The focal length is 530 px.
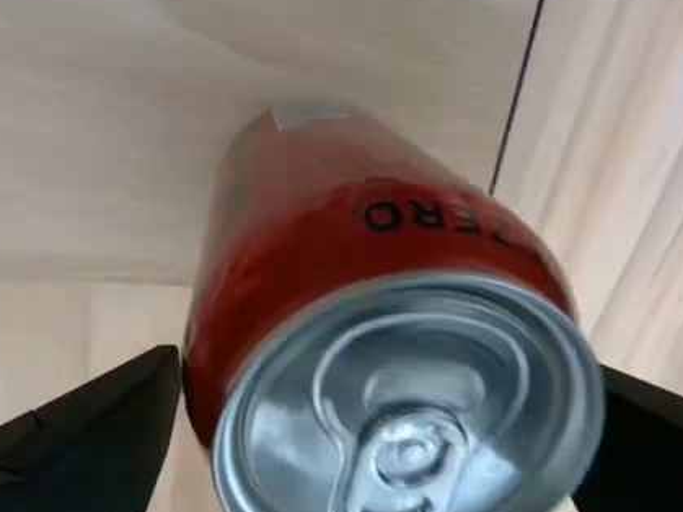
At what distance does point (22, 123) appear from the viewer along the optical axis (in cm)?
16.1

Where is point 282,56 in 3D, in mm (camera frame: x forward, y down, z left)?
(167, -63, 19)

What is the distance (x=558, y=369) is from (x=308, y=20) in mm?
131

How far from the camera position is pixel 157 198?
0.177 m

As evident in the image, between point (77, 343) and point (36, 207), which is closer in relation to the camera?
point (36, 207)

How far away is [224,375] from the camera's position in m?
0.074

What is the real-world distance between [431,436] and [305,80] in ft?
0.414

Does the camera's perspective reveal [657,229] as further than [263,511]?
Yes

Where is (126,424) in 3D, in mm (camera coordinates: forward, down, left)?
(79, 26, 33)

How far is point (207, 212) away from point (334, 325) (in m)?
0.110

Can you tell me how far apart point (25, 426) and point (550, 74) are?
9.06 inches

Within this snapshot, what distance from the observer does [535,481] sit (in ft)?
0.277

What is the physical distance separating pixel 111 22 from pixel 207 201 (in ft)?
0.201

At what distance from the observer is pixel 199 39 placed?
0.526ft

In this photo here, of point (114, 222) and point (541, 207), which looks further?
point (541, 207)

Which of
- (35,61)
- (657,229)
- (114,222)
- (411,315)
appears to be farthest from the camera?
(657,229)

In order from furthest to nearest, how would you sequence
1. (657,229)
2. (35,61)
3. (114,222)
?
(657,229), (114,222), (35,61)

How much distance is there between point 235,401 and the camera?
72 mm

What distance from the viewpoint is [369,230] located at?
76 mm

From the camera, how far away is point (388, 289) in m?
0.069

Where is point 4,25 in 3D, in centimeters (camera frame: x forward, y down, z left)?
(15.0, -6.8, 9.9)

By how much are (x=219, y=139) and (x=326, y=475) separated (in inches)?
4.88

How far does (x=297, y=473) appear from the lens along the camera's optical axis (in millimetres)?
79
